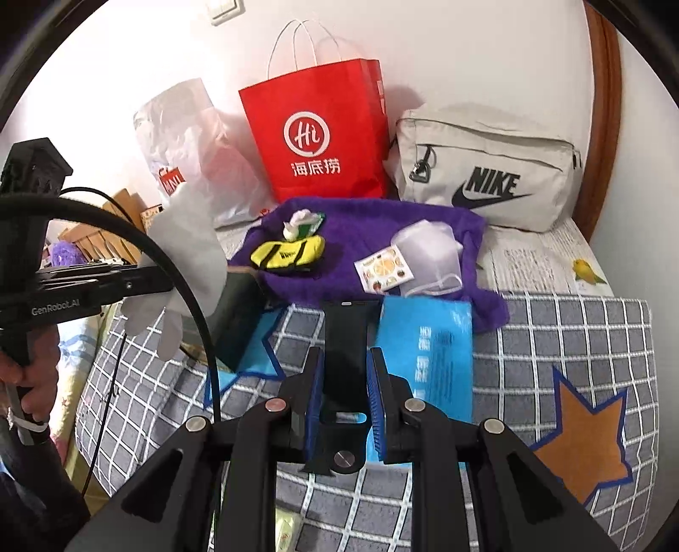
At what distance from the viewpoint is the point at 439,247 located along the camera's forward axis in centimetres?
31.3

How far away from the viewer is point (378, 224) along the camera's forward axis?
424 mm

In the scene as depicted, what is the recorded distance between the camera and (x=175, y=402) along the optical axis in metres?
0.26

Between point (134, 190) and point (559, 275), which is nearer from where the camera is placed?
point (559, 275)

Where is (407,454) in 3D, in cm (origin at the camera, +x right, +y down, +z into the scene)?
(1.9, 5.0, 6.6)

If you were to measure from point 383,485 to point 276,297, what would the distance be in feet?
0.84

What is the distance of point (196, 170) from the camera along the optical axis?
38.6 cm

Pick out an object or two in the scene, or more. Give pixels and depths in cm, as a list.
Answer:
- blue packet (429, 352): 20.1 cm

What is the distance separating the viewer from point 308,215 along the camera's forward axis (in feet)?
1.44

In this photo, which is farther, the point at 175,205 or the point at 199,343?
the point at 199,343

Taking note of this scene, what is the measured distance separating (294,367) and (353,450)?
177 mm

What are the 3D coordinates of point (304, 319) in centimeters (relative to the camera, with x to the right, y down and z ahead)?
(-4.9, 3.8, 31.9)

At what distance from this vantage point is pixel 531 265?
1.042 feet

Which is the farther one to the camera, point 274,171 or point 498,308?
point 274,171

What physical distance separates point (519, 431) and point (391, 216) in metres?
0.36

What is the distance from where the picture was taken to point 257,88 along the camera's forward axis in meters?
0.33

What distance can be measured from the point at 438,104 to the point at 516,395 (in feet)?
1.46

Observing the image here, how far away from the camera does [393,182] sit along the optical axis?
0.46m
